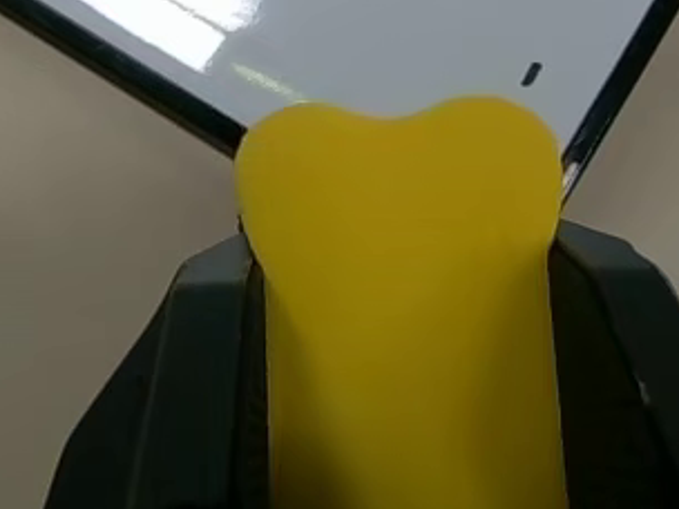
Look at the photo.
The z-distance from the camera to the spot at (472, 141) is 9.2 cm.
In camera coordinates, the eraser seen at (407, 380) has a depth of 8.5 cm.
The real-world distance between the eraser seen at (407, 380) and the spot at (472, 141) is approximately 2.6 cm.
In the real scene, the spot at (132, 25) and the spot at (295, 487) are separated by 11.6 cm, point to point.
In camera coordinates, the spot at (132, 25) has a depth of 17.0 cm.
